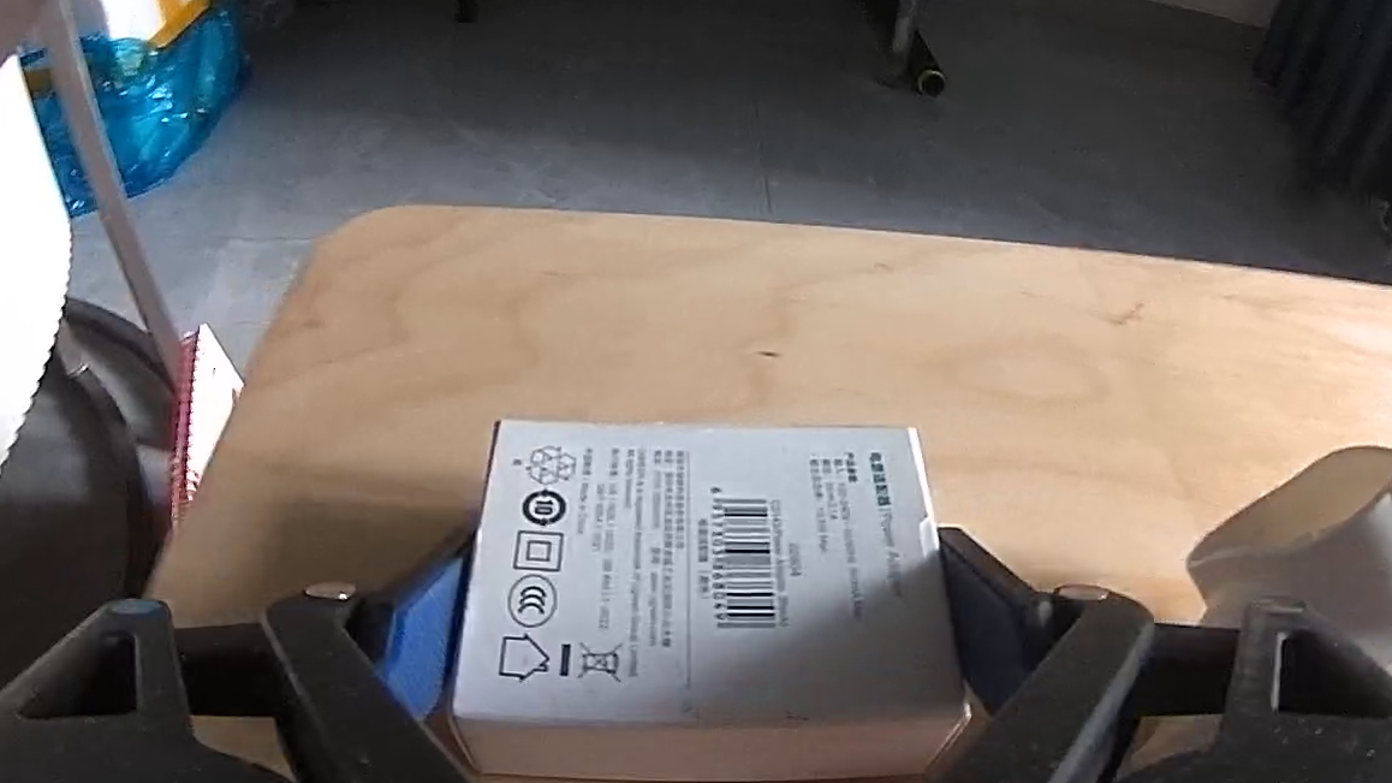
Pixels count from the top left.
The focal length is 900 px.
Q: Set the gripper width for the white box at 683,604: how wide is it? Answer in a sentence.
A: The physical width of the white box at 683,604 comes out to 7.0 cm.
